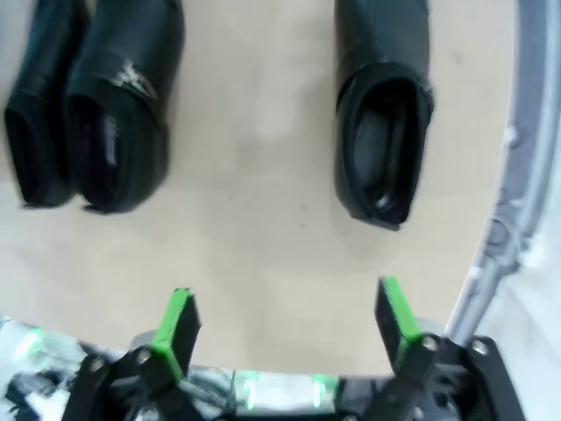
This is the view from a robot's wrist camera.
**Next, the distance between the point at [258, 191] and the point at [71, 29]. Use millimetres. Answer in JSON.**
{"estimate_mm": 268}

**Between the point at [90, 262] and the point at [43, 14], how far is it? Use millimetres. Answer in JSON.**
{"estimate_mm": 327}

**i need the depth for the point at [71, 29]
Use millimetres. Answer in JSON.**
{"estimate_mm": 228}

